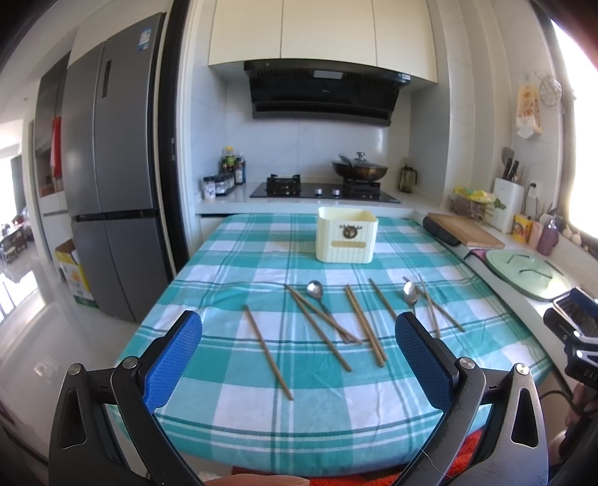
[request] If the camera wanted to lean toward the fridge @ column 108, row 156, which way would it lean, right or left?
[reply] left
[request] Where would the fridge @ column 108, row 156 land, top or bottom, once the image is given a quarter-turn clockwise?
[reply] top
